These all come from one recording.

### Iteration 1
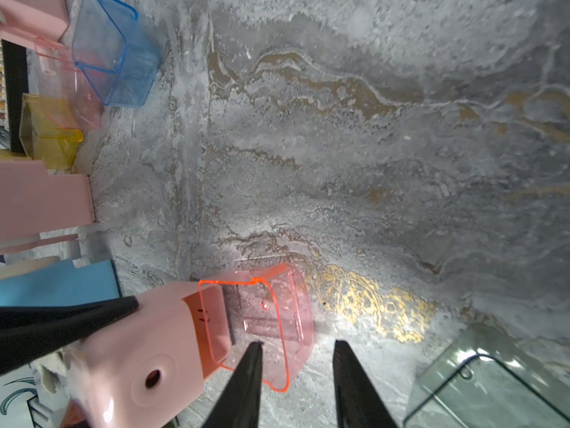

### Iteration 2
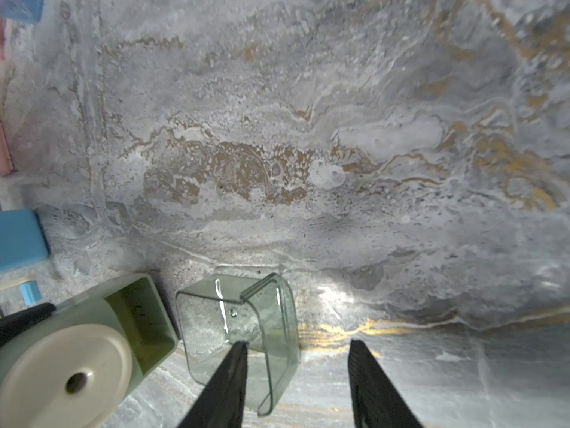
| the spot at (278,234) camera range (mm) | 132 |
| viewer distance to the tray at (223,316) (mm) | 160 |
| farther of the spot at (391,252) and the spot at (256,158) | spot at (256,158) |
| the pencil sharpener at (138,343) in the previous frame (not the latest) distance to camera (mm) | 133 |
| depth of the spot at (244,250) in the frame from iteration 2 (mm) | 145 |
